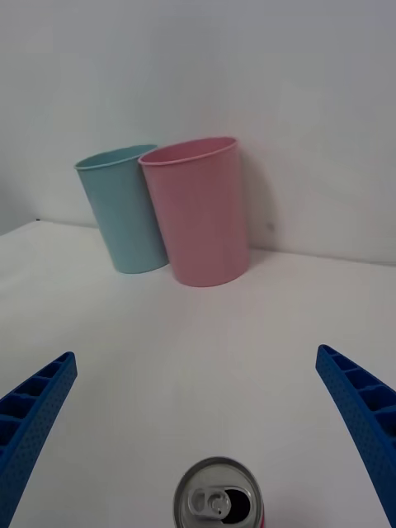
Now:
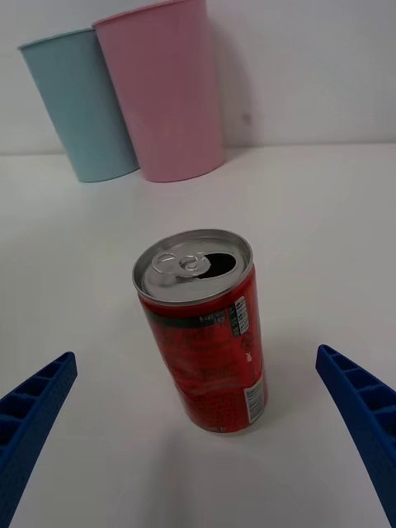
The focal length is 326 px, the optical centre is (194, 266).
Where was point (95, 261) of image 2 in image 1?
[130, 381]
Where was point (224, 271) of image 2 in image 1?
[242, 517]
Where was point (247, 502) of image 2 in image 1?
out of view
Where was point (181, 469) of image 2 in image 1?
out of view
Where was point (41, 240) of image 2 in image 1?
[83, 343]
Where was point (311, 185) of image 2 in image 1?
[326, 314]
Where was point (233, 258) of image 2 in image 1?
[248, 500]
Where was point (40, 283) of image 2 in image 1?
[83, 399]
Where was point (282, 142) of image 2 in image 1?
[303, 250]
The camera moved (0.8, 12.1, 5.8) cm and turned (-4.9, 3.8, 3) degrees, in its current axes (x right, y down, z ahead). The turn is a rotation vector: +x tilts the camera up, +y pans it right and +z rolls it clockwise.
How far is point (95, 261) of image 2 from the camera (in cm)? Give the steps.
Match in image 1: (130, 381)
Lens distortion: small
Corrected for the turn = (130, 381) rotated by (4.9, -3.8, -3) degrees = (115, 356)
Shift in y = 356 - 261 = 95 px
Pixels from centre = 356 - 266 = 90 px
Depth = (focal length * move down - pixels from centre * move ahead) / shift = (326 * 12.1 - 90 * 5.8) / 95 = (3944.6 - 522) / 95 = 3422.6 / 95 = 36.0 cm
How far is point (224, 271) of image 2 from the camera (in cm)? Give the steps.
Match in image 1: (242, 517)
Lens distortion: too large to triangulate
Depth: about 13.3 cm
